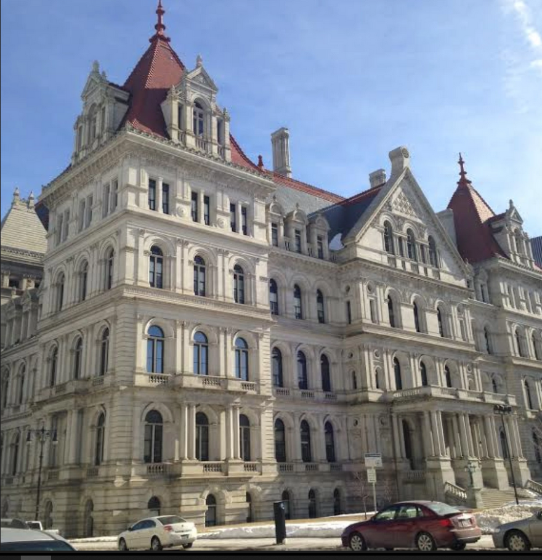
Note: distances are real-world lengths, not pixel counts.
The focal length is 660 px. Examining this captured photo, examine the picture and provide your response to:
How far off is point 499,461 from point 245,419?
18.3 m

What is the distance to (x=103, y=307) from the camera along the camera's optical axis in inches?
1300

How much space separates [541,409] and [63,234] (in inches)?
1587

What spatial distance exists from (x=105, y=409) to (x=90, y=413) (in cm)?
142

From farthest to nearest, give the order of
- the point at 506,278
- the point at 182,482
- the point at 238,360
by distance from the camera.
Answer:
1. the point at 506,278
2. the point at 238,360
3. the point at 182,482

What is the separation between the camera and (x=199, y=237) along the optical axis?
3575 centimetres

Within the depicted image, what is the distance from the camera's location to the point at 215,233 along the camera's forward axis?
36375mm

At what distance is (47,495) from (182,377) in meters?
9.26

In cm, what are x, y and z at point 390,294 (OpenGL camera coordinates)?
(827, -102, -4578)

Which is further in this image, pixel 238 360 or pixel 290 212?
pixel 290 212

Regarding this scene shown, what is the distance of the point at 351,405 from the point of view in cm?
4175

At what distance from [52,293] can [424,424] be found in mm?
23752

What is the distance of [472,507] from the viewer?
117 ft

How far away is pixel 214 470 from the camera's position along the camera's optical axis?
3209cm

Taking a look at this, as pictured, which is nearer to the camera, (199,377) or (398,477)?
(199,377)

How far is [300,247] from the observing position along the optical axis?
4341cm

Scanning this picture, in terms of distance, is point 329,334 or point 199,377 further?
point 329,334

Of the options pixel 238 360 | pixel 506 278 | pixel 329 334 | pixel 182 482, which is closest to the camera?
pixel 182 482

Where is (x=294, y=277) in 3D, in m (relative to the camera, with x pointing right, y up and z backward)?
(1.46, 0.16, -42.00)

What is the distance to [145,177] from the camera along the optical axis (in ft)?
113

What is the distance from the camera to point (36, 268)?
53.7 metres

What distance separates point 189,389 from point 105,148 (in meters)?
13.5

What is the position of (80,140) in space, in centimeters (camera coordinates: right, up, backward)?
(-1107, 812, -3853)
